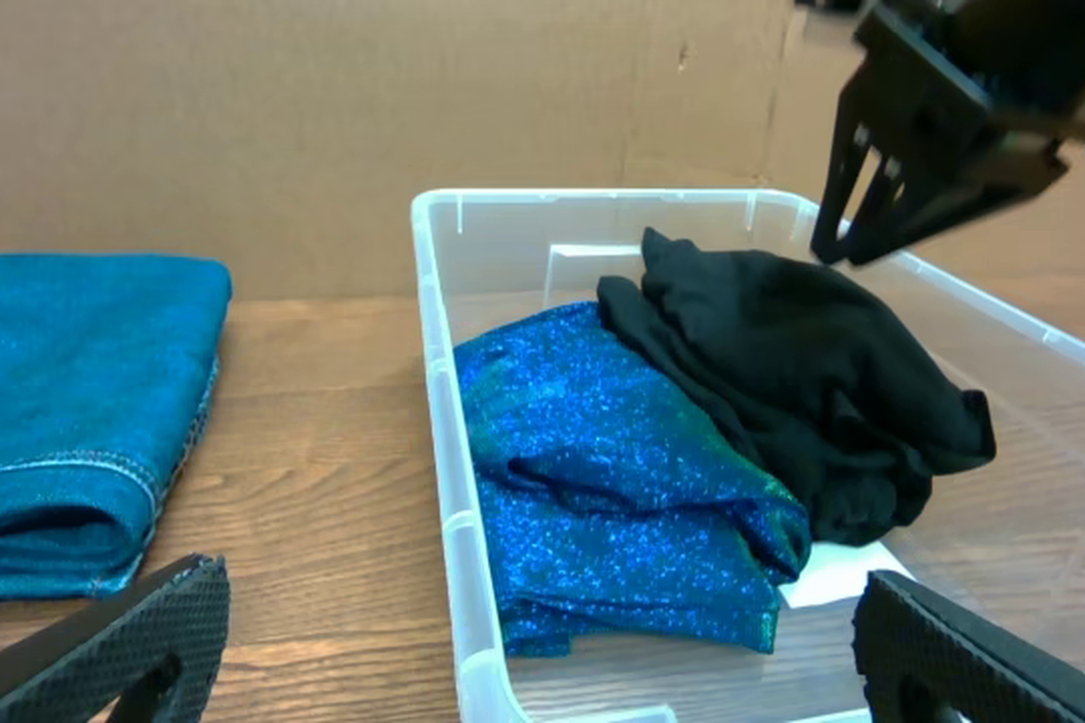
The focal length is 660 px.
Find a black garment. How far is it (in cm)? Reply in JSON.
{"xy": [784, 348], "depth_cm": 34.0}
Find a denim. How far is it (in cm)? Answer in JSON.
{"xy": [57, 348], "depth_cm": 38.3}
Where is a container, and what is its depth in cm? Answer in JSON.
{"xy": [1043, 539], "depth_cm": 30.6}
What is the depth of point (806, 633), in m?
0.299
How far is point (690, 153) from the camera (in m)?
0.612
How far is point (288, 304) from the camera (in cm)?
57.8
